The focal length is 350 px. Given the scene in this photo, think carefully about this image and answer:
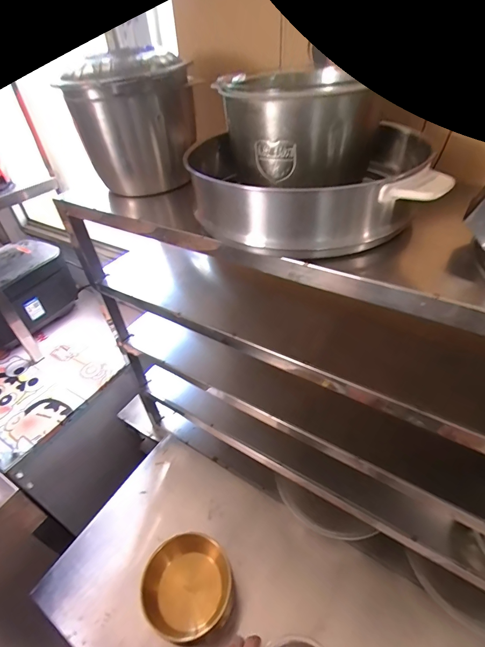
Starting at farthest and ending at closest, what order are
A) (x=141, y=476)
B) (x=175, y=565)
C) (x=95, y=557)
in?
1. (x=141, y=476)
2. (x=95, y=557)
3. (x=175, y=565)

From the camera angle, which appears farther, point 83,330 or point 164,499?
point 83,330

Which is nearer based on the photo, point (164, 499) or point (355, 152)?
point (355, 152)

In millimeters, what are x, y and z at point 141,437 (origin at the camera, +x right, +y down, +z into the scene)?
(-325, 366, 1114)

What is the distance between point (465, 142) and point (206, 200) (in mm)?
352

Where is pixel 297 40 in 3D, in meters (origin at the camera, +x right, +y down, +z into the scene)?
(0.076, -0.396, 0.488)

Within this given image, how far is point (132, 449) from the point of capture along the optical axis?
109.7cm

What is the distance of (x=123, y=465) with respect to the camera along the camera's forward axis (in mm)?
1087

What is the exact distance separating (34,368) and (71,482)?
0.351 meters

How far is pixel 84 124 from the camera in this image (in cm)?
45.8

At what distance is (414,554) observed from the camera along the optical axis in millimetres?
616

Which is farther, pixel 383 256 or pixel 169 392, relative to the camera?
pixel 169 392

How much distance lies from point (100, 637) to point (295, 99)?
871 mm

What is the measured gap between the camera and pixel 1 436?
2.910ft

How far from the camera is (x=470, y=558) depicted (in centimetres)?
57.3

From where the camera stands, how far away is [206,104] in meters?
0.535

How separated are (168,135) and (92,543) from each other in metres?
0.799

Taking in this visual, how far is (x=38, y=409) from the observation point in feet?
3.074

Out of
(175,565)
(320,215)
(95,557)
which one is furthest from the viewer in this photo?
(95,557)

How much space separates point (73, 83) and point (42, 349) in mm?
976

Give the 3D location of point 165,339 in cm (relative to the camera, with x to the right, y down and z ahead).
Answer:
(-19.0, 4.1, 86.3)

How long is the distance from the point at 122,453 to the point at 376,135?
1.056 metres

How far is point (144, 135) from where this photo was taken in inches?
19.13
